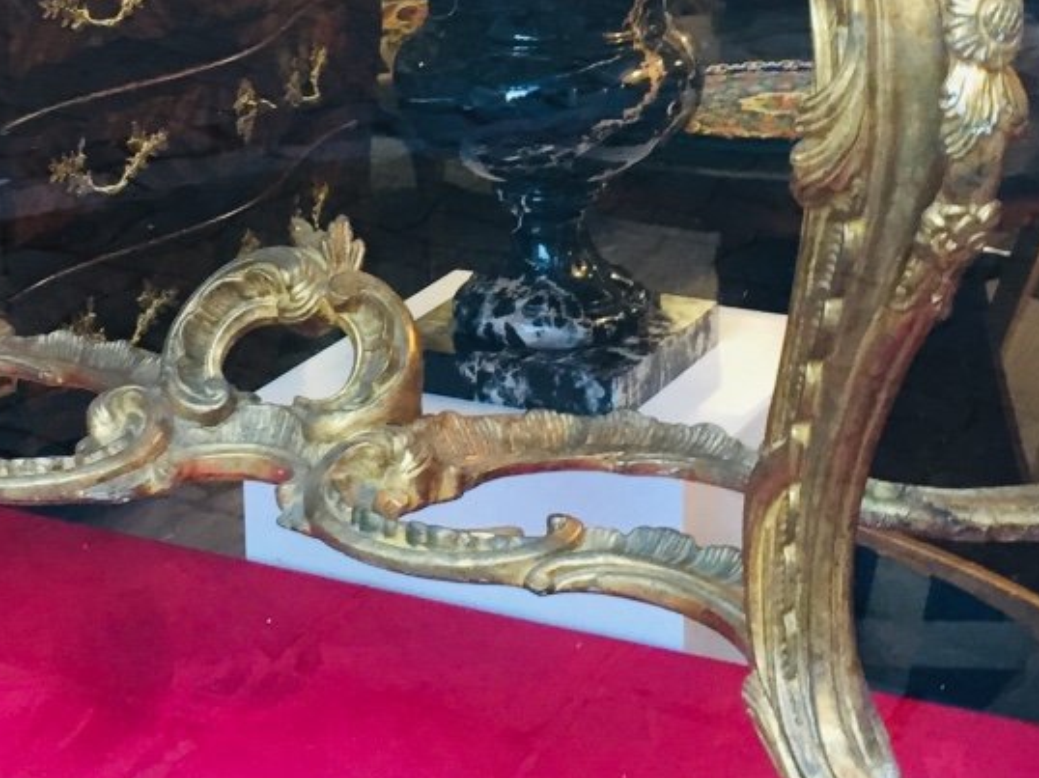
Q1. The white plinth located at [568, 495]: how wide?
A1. 42 cm

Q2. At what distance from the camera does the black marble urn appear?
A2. 277 cm

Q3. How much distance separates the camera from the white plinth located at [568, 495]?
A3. 270 cm

